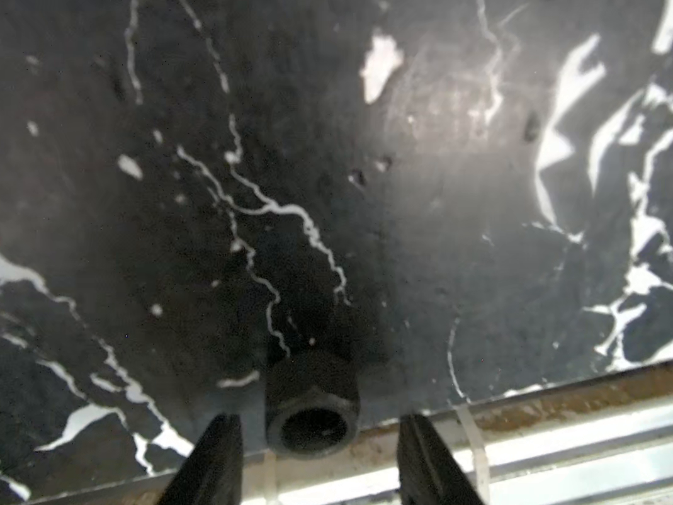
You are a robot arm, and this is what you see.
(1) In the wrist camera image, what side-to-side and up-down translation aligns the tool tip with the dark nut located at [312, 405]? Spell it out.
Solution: left zero centimetres and up one centimetre
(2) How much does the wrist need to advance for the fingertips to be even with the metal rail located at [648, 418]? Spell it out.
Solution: two centimetres
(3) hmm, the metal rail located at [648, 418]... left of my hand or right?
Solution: right
